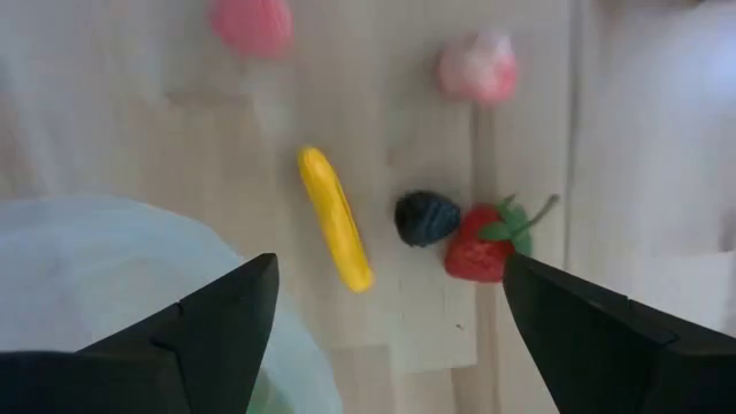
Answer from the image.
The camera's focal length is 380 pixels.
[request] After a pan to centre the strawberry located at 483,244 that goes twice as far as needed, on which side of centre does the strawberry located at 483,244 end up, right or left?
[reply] left
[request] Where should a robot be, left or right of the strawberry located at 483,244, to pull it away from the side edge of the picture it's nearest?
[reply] left
